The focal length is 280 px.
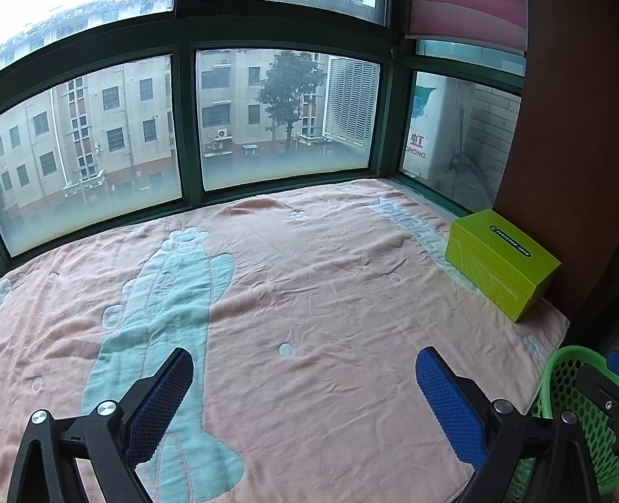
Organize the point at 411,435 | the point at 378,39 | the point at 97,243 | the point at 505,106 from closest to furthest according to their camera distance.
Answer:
the point at 411,435 < the point at 97,243 < the point at 378,39 < the point at 505,106

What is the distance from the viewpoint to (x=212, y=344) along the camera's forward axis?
328 millimetres

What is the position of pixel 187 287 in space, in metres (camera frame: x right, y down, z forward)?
(-0.196, 0.056, 0.412)

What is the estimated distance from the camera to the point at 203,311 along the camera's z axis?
14.54 inches

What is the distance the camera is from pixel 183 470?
0.619 feet

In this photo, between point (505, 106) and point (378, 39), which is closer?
point (378, 39)

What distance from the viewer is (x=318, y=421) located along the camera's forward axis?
25.2 centimetres

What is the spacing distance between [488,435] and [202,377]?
30.9 centimetres

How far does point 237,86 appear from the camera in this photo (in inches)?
22.64

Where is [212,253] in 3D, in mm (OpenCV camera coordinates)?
(-181, 2, 495)

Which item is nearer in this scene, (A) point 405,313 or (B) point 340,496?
(B) point 340,496

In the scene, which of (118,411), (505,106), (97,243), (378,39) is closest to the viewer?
(118,411)

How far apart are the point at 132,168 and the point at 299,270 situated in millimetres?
480

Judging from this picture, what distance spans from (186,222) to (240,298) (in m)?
0.294

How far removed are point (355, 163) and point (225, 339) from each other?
0.742m

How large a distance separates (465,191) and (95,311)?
1.394 metres

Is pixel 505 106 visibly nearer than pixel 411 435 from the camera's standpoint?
No

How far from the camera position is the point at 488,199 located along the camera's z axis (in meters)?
1.081

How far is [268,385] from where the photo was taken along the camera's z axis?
287mm

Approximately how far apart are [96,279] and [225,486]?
429 millimetres

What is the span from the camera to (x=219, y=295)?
40.6 cm

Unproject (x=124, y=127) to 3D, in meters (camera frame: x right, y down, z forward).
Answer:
(-0.422, -0.296, 0.488)

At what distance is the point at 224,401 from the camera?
0.866ft
